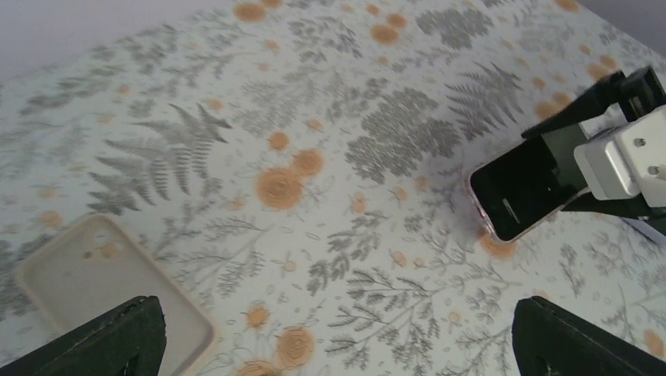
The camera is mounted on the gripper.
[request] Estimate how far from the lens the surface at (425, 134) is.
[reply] 0.424m
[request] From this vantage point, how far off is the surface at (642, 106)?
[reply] 0.269m
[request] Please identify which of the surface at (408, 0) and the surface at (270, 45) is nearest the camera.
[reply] The surface at (270, 45)
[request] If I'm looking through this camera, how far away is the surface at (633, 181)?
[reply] 0.238m
